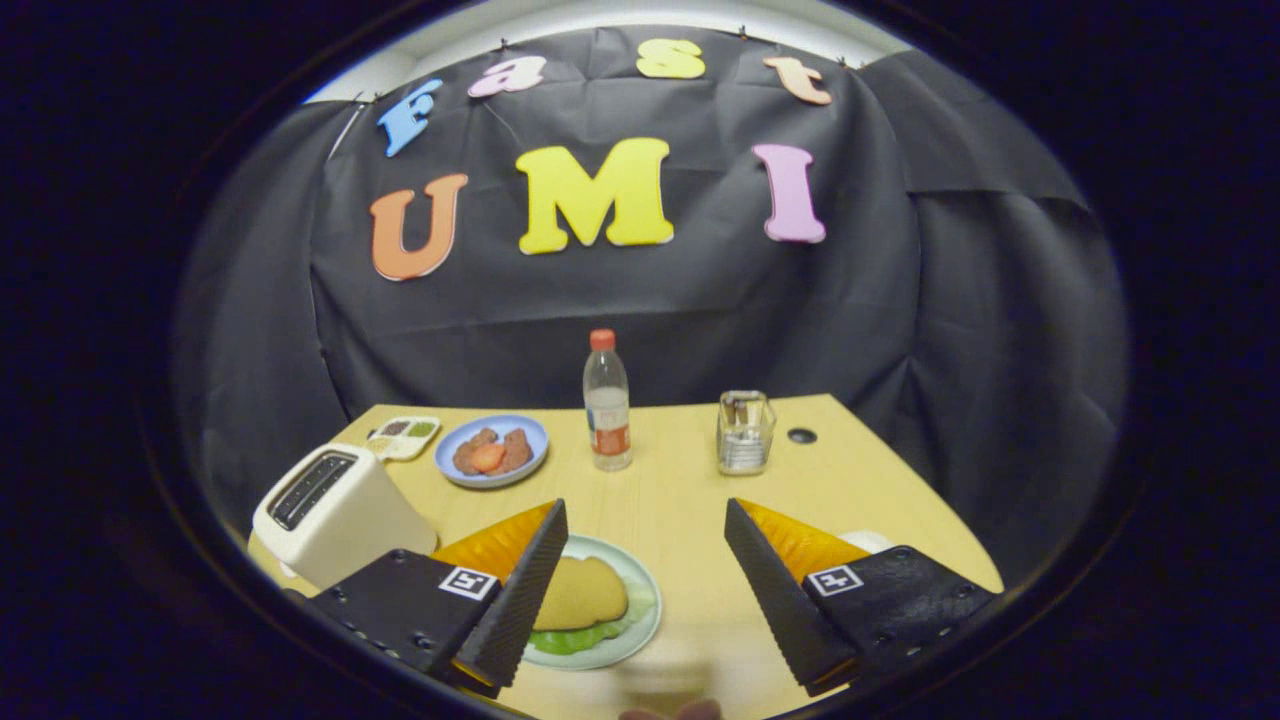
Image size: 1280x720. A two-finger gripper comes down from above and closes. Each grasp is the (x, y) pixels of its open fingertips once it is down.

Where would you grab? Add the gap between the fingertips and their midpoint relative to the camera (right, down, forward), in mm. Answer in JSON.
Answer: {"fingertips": [[716, 428], [776, 428]], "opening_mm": 90, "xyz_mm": [141, 104, 445]}

